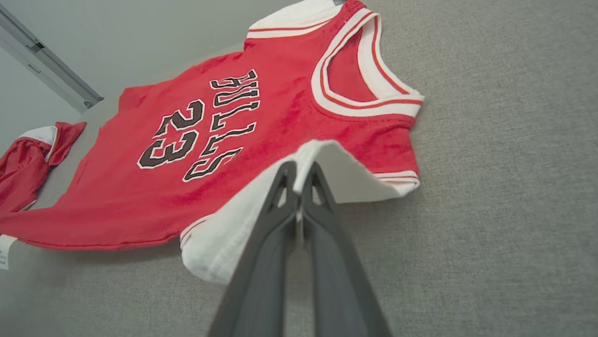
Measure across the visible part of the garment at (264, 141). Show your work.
Real size ≈ 35.5 cm
Opposite edges: (55, 248), (394, 76)
Size in pixels = √((394 - 55)² + (248 - 76)²) = 380 px
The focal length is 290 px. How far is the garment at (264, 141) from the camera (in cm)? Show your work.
Distance = focal length × real size / size in pixels = 290 × 35.5 / 380 = 27.1 cm
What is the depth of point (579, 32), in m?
0.211
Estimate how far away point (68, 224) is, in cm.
29.0
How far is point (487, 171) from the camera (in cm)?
17.8
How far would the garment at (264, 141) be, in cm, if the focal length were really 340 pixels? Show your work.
Distance = focal length × real size / size in pixels = 340 × 35.5 / 380 = 31.8 cm
